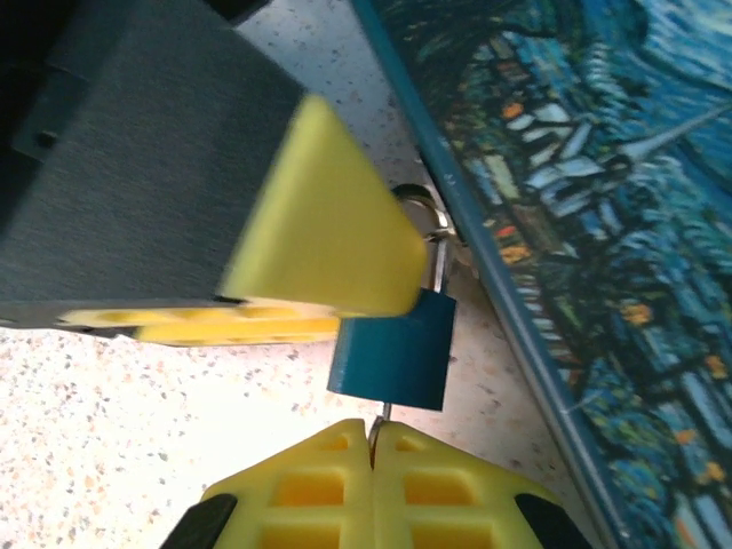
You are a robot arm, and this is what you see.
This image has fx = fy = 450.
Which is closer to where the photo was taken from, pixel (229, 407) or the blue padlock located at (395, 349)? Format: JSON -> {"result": "blue padlock located at (395, 349)"}
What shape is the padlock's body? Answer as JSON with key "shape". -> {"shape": "rectangular"}
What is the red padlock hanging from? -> The padlock is blue; it hangs from the box's latch.
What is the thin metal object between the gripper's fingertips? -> A key
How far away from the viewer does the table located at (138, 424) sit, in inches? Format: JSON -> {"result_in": 6.4}
